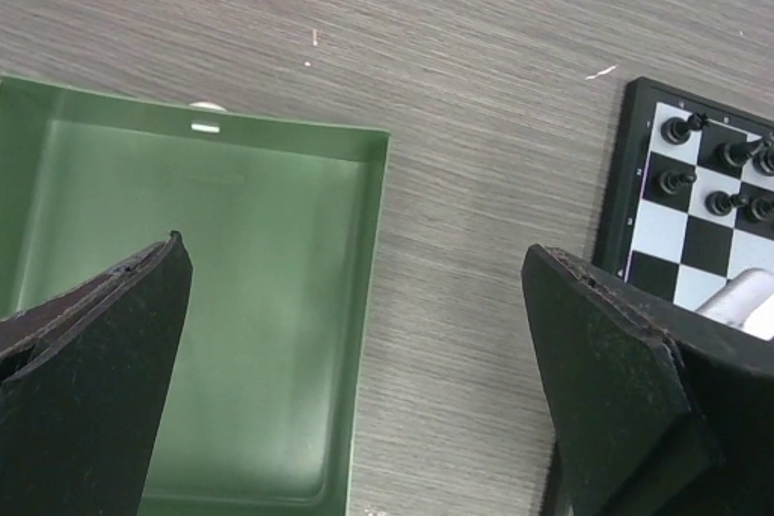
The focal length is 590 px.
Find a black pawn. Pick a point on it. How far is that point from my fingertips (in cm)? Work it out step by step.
Where the fingertips would meet: at (359, 264), depth ≈ 14.9 cm
Black pawn: at (678, 129), depth ≈ 35.7 cm
Ahead = object depth − fingertip depth = 35.7 − 14.9 = 20.8 cm
Right of the fingertips ≈ 18.8 cm
Down from the fingertips ≈ -5.6 cm
Straight-line distance = √(ahead² + right² + down²) = √(20.8² + 18.8² + (-5.6)²) = 28.6 cm
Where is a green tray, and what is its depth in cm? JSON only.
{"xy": [88, 180], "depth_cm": 32.3}
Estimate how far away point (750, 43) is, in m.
0.405
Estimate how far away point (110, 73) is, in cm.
33.6
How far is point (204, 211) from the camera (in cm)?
33.0
